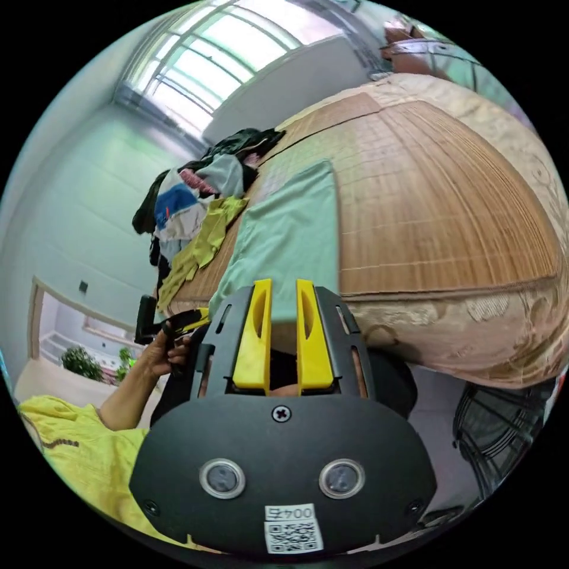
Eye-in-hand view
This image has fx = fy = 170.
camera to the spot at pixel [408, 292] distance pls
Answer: It's 172 mm away.
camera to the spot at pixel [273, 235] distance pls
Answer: It's 379 mm away.
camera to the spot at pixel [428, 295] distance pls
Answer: It's 155 mm away.
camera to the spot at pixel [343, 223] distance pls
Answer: It's 280 mm away.
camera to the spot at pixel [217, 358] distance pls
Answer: It's 68 mm away.
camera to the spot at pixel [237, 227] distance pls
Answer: It's 590 mm away.
